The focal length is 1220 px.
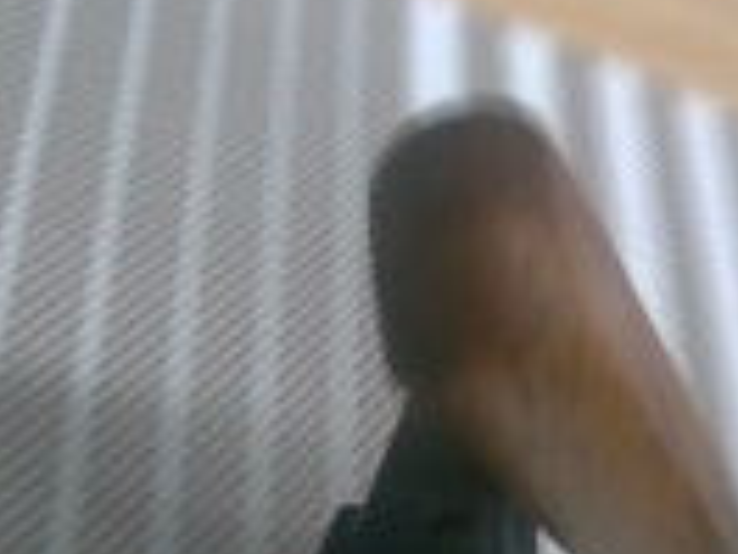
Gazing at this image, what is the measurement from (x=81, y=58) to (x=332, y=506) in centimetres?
8.6

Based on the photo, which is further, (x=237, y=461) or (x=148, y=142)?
(x=148, y=142)

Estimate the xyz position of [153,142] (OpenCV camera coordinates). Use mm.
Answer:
(-33, -21, 210)

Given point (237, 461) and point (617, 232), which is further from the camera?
point (617, 232)

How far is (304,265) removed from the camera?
0.679 feet

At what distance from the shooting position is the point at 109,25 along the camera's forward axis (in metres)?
0.222

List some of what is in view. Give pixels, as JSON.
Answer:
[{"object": "wooden-handled fork", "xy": [589, 405]}]

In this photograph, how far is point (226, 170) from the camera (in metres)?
0.213

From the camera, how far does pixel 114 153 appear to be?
8.09 inches

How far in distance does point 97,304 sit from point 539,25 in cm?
13.2

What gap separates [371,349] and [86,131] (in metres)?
0.056

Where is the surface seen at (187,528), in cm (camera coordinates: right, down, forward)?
(-2.4, 3.5, 17.2)

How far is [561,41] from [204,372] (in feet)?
0.425

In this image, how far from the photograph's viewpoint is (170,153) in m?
0.210

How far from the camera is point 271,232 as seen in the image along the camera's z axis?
0.208m

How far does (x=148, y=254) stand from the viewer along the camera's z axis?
196 mm

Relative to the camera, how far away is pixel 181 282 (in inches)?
7.70
